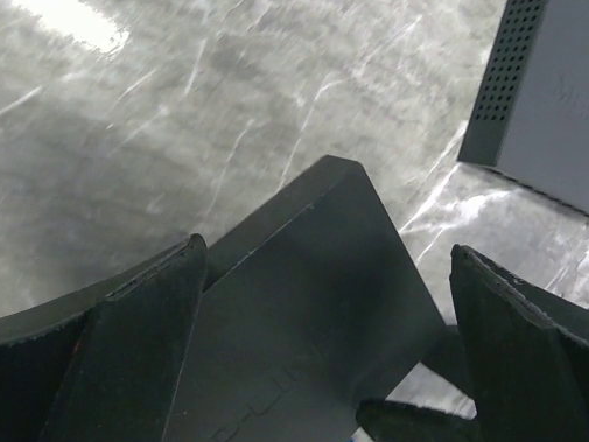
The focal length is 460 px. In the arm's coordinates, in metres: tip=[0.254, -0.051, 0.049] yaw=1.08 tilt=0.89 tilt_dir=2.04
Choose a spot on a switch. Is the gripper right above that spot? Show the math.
Switch: pixel (569, 137)
Spot straight below the gripper: (306, 241)
Gap right in the picture ≈ 0.158 m
Gap up in the picture ≈ 0.032 m
Picture right, in the arm's axes = (cos(yaw), sin(yaw)) = (cos(1.08), sin(1.08)) = (0.471, 0.882)
Picture up, in the arm's axes = (-sin(yaw), cos(yaw)) = (-0.882, 0.471)
Move = gap right × picture right + gap up × picture up = 0.158 × (0.471, 0.882) + 0.032 × (-0.882, 0.471) = (0.046, 0.154) m
Goal = tip + move = (0.254, -0.051) + (0.046, 0.154) = (0.300, 0.103) m
Distance to move = √(0.046² + 0.154²) = 0.161 m
Lined up (within 0.02 m)? 0.161 ≥ 0.02, so no
